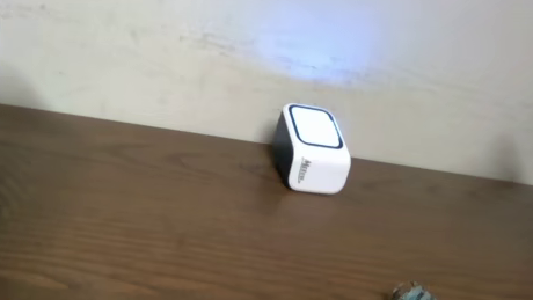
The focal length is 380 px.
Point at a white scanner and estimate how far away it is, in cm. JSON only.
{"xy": [314, 166], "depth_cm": 49.6}
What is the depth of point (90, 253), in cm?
33.4
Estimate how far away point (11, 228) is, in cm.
33.7
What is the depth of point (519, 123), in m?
0.67
